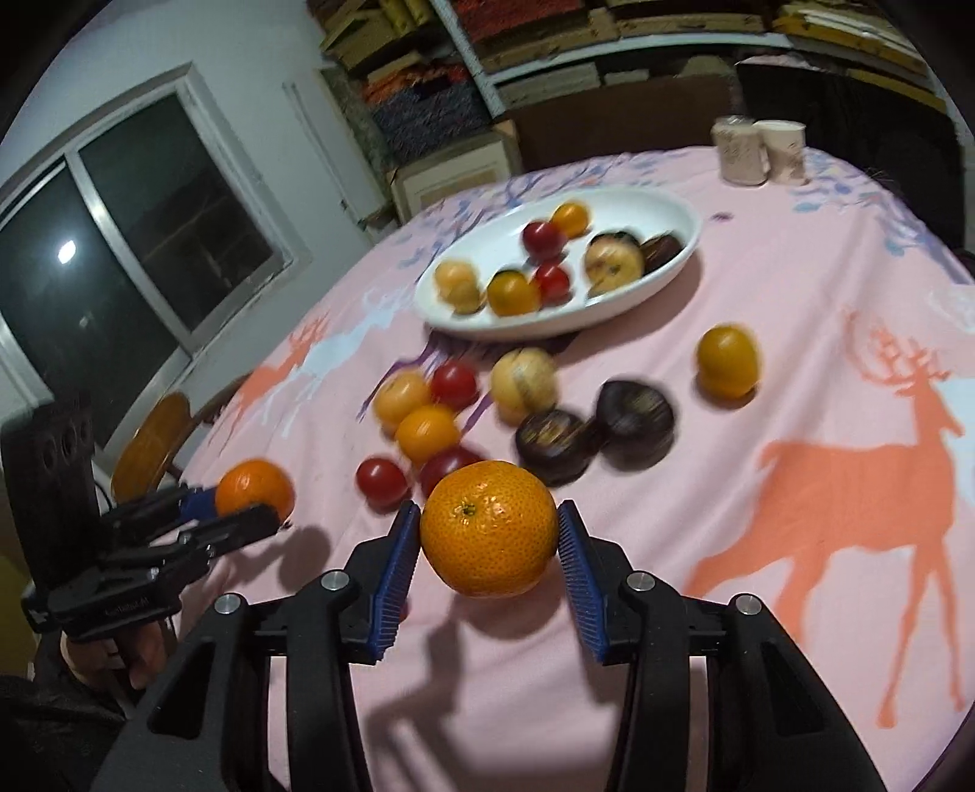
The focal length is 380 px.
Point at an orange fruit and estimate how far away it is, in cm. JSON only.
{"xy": [489, 523], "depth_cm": 10.5}
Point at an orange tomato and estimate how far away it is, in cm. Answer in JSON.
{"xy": [428, 430], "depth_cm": 19.9}
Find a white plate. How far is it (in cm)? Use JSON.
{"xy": [648, 212], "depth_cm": 29.9}
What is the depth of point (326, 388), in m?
0.335
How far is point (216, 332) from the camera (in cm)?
108.5
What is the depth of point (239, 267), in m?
1.160
